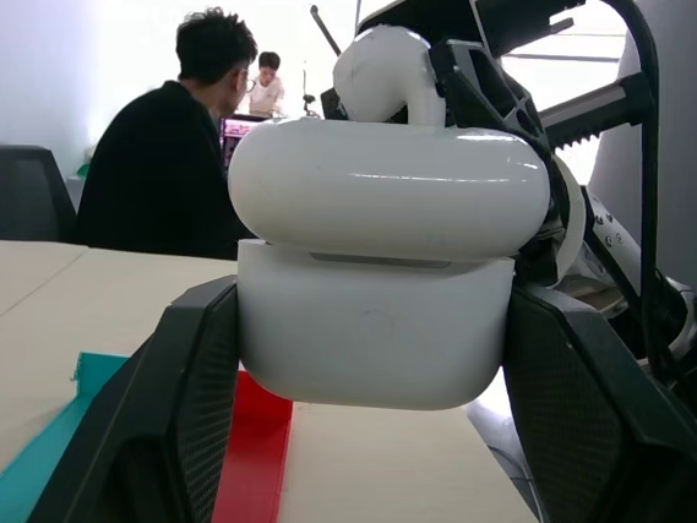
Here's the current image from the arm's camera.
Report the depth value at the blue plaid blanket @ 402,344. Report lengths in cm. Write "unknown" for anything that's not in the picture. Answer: unknown
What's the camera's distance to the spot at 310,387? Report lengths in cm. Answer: 9.0
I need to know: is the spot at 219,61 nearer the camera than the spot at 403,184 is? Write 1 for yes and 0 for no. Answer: 0
